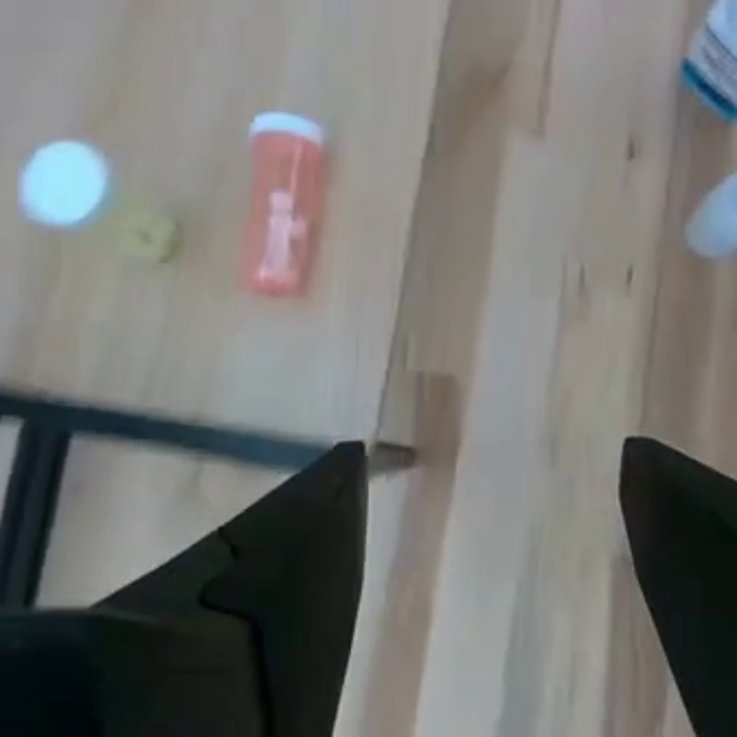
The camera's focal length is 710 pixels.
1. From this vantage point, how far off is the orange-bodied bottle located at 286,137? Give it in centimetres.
About 26.5 cm.
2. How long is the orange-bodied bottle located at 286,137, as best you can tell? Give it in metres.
I'd guess 0.067 m.
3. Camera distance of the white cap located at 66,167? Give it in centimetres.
Estimated at 21.6 cm.
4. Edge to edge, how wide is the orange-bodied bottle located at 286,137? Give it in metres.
About 0.025 m.
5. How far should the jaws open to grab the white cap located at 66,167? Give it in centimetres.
2.7 cm
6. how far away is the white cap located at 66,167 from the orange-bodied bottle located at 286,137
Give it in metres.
Around 0.079 m, point to point.
